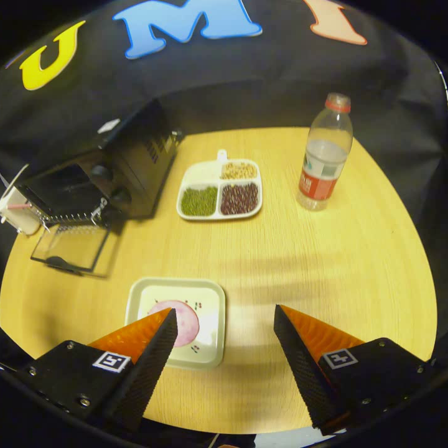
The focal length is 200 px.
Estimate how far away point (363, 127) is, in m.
0.39
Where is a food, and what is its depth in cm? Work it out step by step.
Pixel: (239, 195)
Opposite edges: (221, 200), (257, 197)
Size in the image = √((257 − 221)² + (200 − 197)²) = 36 px
Actual size ≈ 6.2 cm
Depth = focal length × actual size / size in the image = 200 × 6.2 / 36 = 34.4 cm
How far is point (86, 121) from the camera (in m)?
0.40
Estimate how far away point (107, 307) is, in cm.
26.9
